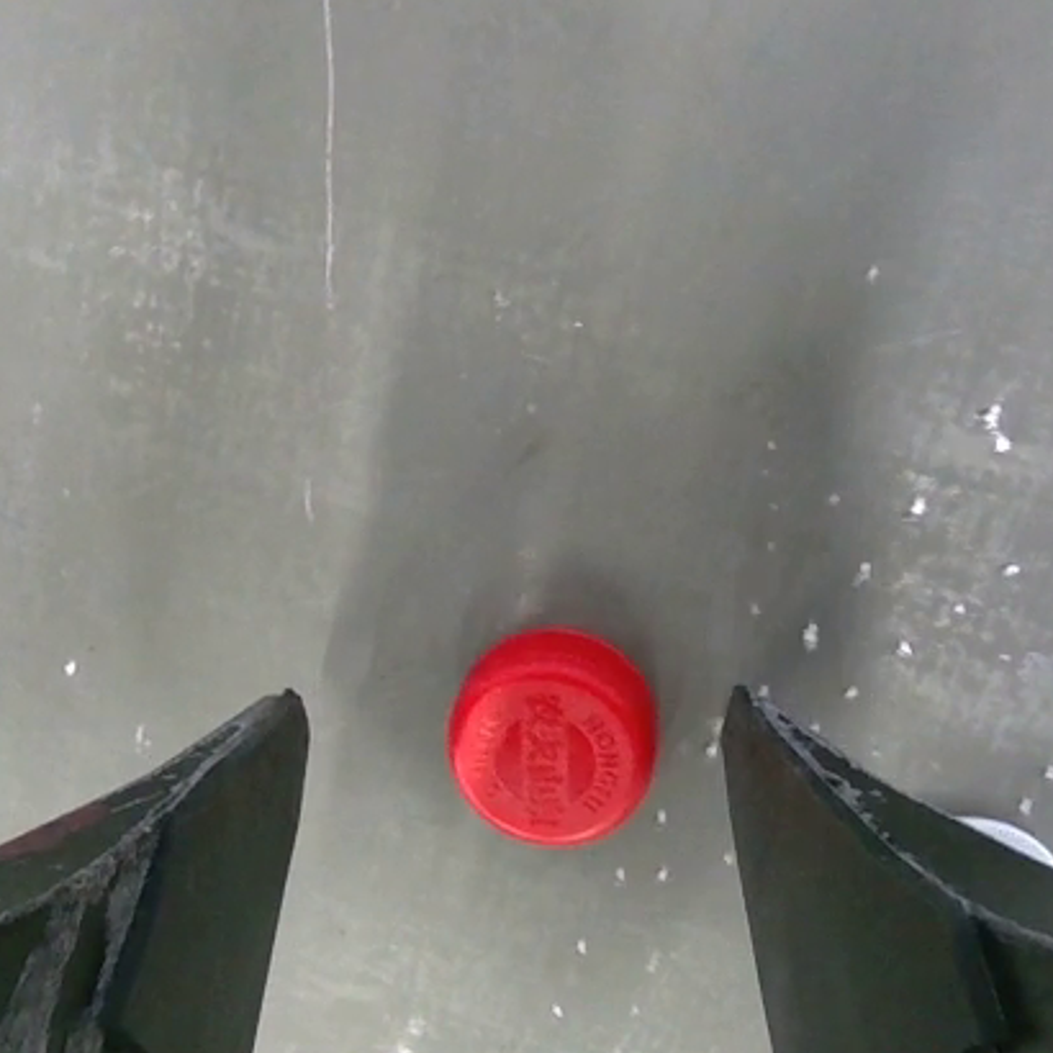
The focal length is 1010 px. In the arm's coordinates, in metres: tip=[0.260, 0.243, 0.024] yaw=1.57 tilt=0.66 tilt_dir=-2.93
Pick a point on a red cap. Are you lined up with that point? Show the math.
Red cap: pixel (556, 707)
Where the gripper would land, going straight down: (516, 717)
Error right in the image ≈ 0.006 m
Error up in the image ≈ 0.003 m
Image right, in the arm's axes = (cos(yaw), sin(yaw)) = (cos(1.57), sin(1.57)) = (0.001, 1.000)
Image up, in the arm's axes = (-sin(yaw), cos(yaw)) = (-1.000, 0.001)
Move = error right × image right + error up × image up = 0.006 × (0.001, 1.000) + 0.003 × (-1.000, 0.001) = (-0.003, 0.006) m
Goal = tip + move = (0.260, 0.243) + (-0.003, 0.006) = (0.257, 0.249) m
Length of the move = √((-0.003)² + 0.006²) = 0.007 m
Lined up (within 0.02 m)? 0.007 < 0.02, so yes
